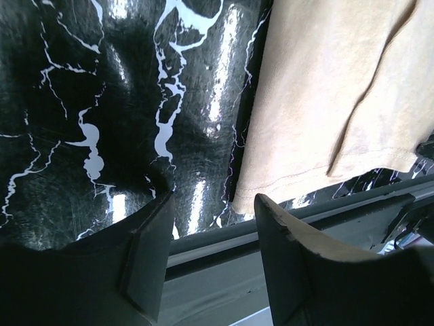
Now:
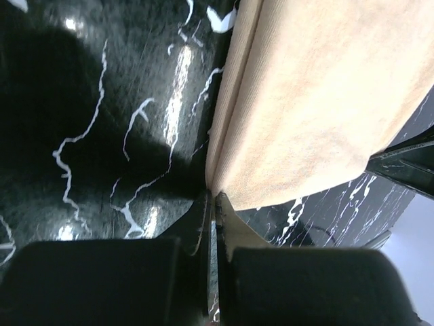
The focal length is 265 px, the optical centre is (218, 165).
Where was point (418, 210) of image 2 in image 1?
out of view
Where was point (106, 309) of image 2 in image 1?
on the gripper
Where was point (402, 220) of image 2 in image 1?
out of view
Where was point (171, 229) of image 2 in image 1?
on the gripper
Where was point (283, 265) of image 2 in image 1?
on the gripper
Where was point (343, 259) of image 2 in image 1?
on the gripper
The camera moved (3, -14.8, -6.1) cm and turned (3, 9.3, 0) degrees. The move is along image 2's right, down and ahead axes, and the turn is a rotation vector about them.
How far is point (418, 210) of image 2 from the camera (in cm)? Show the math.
In image 1: out of view, so can't triangulate
Estimated depth ≈ 68.1 cm
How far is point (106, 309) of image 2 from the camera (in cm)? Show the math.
In image 1: it moves with the camera, so can't triangulate
Estimated depth ≈ 3.0 cm
